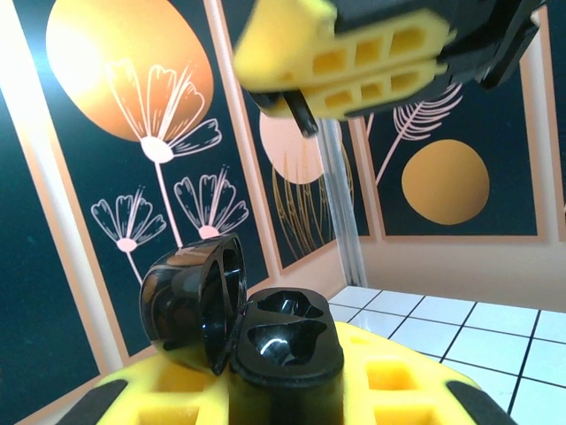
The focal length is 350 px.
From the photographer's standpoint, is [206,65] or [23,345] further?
[206,65]

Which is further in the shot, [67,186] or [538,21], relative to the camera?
[538,21]

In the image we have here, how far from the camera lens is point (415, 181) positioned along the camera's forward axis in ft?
2.533

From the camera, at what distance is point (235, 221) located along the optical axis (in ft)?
2.232

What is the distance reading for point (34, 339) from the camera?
44.2 centimetres

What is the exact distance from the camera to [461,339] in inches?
22.54

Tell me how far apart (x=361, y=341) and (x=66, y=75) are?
1.827ft

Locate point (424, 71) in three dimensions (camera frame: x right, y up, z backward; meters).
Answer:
(0.048, 0.048, -0.117)

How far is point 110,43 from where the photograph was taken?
525 mm

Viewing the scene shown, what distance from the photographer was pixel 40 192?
1.486 feet

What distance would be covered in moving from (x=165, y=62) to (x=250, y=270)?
0.410 m

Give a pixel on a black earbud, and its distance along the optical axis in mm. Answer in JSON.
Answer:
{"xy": [300, 114], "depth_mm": 119}

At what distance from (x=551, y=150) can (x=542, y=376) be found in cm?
37.1

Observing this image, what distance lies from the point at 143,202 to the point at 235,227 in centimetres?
18.7

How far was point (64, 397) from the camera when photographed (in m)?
0.463

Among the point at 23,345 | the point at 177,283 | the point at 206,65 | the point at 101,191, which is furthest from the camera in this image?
the point at 206,65

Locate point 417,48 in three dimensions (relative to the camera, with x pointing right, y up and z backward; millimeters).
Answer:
(41, 50, -105)

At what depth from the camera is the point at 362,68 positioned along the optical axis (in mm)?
111

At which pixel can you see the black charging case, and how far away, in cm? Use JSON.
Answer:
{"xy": [285, 340], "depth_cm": 7.0}
